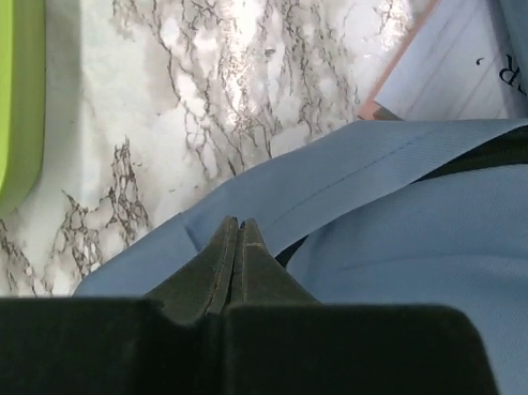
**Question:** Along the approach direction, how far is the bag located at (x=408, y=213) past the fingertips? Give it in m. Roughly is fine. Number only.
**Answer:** 0.03

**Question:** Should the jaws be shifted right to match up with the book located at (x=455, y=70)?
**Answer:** yes

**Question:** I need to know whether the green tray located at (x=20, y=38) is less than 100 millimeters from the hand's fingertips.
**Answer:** no

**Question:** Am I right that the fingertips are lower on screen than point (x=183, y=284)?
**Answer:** no

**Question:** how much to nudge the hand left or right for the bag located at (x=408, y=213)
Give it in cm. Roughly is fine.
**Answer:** right 8

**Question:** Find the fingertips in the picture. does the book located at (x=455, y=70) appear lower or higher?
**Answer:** higher

